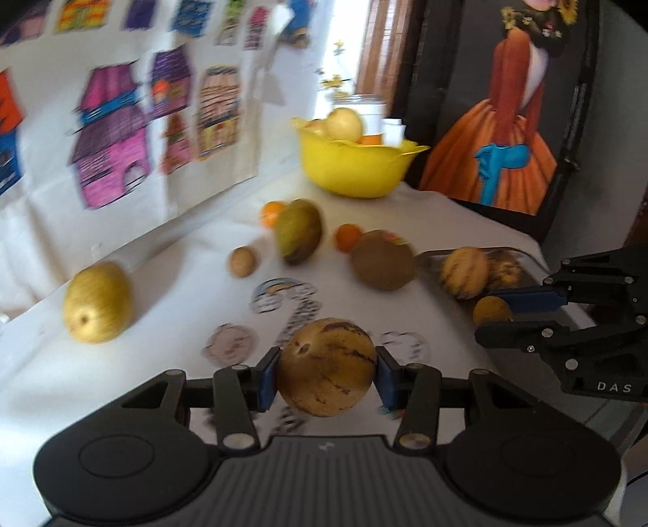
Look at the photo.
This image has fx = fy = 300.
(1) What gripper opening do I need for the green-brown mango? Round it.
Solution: 0.05 m.
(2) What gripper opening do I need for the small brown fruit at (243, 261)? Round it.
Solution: 0.03 m.
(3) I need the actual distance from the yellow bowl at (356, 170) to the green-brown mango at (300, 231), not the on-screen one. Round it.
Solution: 0.18 m.
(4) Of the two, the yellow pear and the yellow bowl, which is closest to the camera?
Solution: The yellow pear.
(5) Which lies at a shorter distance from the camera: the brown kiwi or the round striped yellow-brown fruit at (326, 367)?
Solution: The round striped yellow-brown fruit.
